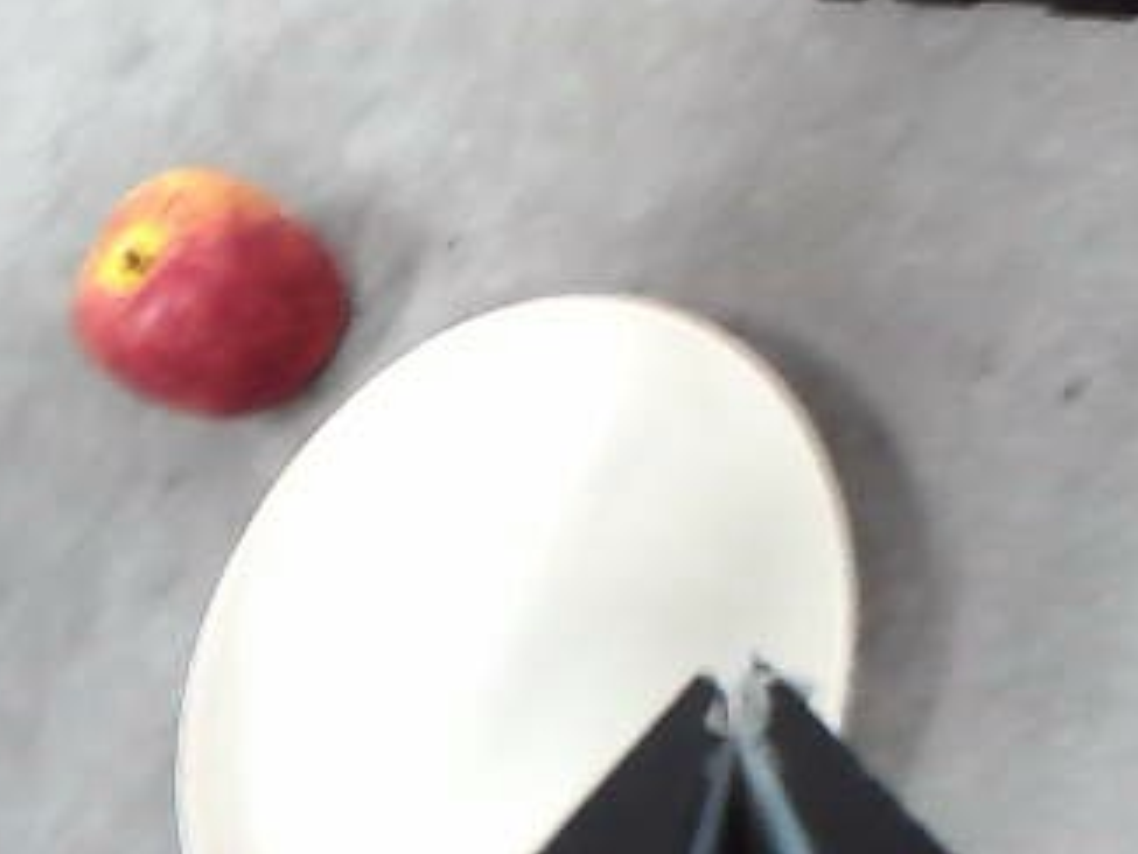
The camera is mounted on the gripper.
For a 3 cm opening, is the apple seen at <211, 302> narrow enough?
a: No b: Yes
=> a
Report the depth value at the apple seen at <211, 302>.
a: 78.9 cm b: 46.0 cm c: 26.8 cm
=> b
